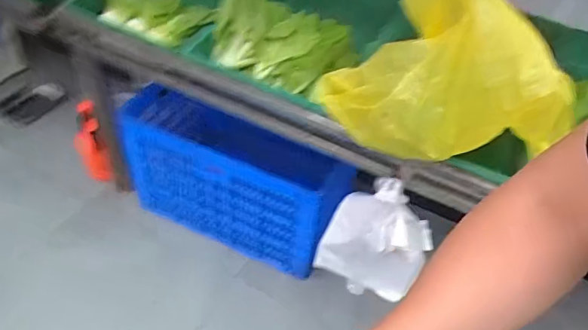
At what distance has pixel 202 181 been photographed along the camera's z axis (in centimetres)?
129.1

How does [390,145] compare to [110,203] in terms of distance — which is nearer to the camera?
[390,145]

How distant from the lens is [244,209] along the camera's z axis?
128.0cm

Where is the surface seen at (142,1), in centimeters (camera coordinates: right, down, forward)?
(-36.8, -39.8, 109.5)

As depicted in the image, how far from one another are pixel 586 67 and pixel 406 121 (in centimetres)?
65.0

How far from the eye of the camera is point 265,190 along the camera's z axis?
1.190m

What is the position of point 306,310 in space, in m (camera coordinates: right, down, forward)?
(0.036, 0.420, 1.293)

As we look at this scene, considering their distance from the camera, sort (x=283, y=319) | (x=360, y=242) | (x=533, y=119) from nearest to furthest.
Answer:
(x=533, y=119) < (x=360, y=242) < (x=283, y=319)

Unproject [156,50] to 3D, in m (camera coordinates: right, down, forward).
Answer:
(-0.317, -0.263, 1.035)

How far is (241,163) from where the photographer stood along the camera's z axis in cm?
118.2

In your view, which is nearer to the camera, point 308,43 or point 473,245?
point 473,245

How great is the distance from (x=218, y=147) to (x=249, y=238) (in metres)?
0.307

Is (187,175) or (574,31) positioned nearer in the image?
(574,31)

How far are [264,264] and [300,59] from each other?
725 mm

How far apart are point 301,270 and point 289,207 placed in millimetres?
221

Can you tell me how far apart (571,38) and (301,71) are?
65.0cm

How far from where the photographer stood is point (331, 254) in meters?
0.950

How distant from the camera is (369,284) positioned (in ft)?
3.149

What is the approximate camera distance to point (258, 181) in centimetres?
119.0

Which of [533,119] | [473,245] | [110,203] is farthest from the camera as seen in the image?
[110,203]

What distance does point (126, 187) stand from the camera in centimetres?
158.9

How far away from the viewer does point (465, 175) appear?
0.766 metres

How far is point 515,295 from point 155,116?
1065 mm
